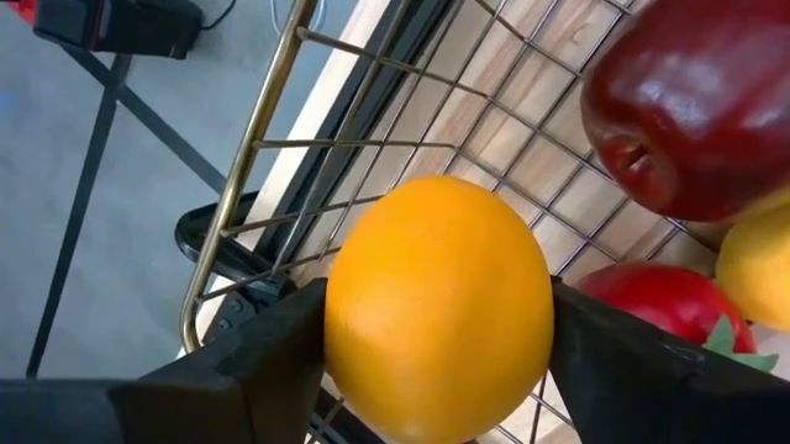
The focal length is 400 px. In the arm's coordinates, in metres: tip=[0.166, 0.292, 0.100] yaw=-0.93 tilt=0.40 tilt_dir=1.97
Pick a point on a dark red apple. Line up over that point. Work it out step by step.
Dark red apple: pixel (698, 99)
Going straight down, the gripper lands at: (435, 295)
Offset right in the image ≈ 0.060 m
Offset up in the image ≈ 0.052 m
Image right, in the arm's axes = (cos(yaw), sin(yaw)) = (cos(-0.93), sin(-0.93)) = (0.598, -0.802)
Image up, in the arm's axes = (-sin(yaw), cos(yaw)) = (0.802, 0.598)
Move = offset right × image right + offset up × image up = 0.060 × (0.598, -0.802) + 0.052 × (0.802, 0.598) = (0.078, -0.017) m
New position = tip + move = (0.166, 0.292) + (0.078, -0.017) = (0.244, 0.275) m
Length of the move = √(0.078² + (-0.017)²) = 0.080 m
Already lined up (within 0.02 m)? 0.080 ≥ 0.02, so no
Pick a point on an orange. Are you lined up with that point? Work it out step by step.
Orange: pixel (438, 310)
Going straight down, the gripper lands at: (435, 295)
Offset right in the image ≈ 0.010 m
Offset up in the image ≈ 0.011 m, ignoring height (the point only appears below the landing spot because of the viewpoint)
Image right, in the arm's axes = (cos(yaw), sin(yaw)) = (cos(-0.93), sin(-0.93)) = (0.598, -0.802)
Image up, in the arm's axes = (-sin(yaw), cos(yaw)) = (0.802, 0.598)
Move = offset right × image right + offset up × image up = 0.010 × (0.598, -0.802) + 0.011 × (0.802, 0.598) = (0.015, -0.001) m
New position = tip + move = (0.166, 0.292) + (0.015, -0.001) = (0.181, 0.291) m
Length of the move = √(0.015² + (-0.001)²) = 0.015 m
Lined up (within 0.02 m)? 0.015 < 0.02, so yes
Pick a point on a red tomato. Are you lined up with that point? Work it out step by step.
Red tomato: pixel (654, 302)
Going straight down, the gripper lands at: (435, 295)
Offset right in the image ≈ 0.064 m
Offset up in the image ≈ -0.016 m
Image right, in the arm's axes = (cos(yaw), sin(yaw)) = (cos(-0.93), sin(-0.93)) = (0.598, -0.802)
Image up, in the arm's axes = (-sin(yaw), cos(yaw)) = (0.802, 0.598)
Move = offset right × image right + offset up × image up = 0.064 × (0.598, -0.802) + (-0.016) × (0.802, 0.598) = (0.025, -0.061) m
New position = tip + move = (0.166, 0.292) + (0.025, -0.061) = (0.191, 0.231) m
Length of the move = √(0.025² + (-0.061)²) = 0.066 m
Lined up (within 0.02 m)? 0.066 ≥ 0.02, so no
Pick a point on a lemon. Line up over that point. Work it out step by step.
Lemon: pixel (756, 265)
Going straight down, the gripper lands at: (435, 295)
Offset right in the image ≈ 0.095 m
Offset up in the image ≈ -0.002 m
Image right, in the arm's axes = (cos(yaw), sin(yaw)) = (cos(-0.93), sin(-0.93)) = (0.598, -0.802)
Image up, in the arm's axes = (-sin(yaw), cos(yaw)) = (0.802, 0.598)
Move = offset right × image right + offset up × image up = 0.095 × (0.598, -0.802) + (-0.002) × (0.802, 0.598) = (0.055, -0.077) m
New position = tip + move = (0.166, 0.292) + (0.055, -0.077) = (0.221, 0.215) m
Length of the move = √(0.055² + (-0.077)²) = 0.095 m
Already lined up (within 0.02 m)? 0.095 ≥ 0.02, so no
